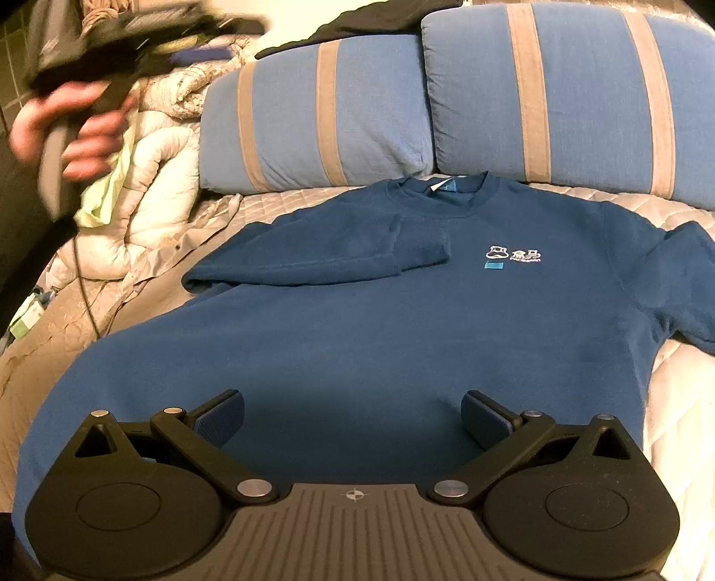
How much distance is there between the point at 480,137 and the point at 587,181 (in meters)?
0.188

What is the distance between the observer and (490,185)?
43.3 centimetres

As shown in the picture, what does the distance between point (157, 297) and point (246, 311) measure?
0.885ft

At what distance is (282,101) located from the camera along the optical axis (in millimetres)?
581

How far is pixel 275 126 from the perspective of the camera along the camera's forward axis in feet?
2.005

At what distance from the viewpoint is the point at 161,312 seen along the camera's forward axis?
464 millimetres

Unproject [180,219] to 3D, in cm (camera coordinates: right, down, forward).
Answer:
(-41.5, -21.9, 70.1)

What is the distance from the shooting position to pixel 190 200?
71.7 cm

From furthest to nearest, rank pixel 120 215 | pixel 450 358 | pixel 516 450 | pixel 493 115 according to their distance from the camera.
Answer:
pixel 120 215, pixel 493 115, pixel 450 358, pixel 516 450

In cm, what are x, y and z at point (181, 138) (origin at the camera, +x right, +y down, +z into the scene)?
(-42.7, -42.7, 66.5)

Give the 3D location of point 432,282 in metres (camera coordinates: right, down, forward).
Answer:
(0.080, -0.030, 0.333)

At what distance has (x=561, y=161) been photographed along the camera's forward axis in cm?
40.5

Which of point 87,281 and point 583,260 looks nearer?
point 583,260

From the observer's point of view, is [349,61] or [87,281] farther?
[87,281]

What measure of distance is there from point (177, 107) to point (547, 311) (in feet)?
3.010

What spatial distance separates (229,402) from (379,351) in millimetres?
173

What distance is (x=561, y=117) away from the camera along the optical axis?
36.9cm

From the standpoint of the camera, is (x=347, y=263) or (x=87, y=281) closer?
(x=347, y=263)

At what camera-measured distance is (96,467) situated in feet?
0.163

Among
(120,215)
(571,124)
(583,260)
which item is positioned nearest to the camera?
(583,260)

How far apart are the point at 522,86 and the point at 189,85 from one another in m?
0.776

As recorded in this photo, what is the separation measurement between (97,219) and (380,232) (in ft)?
1.828

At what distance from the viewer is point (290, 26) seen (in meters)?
0.752
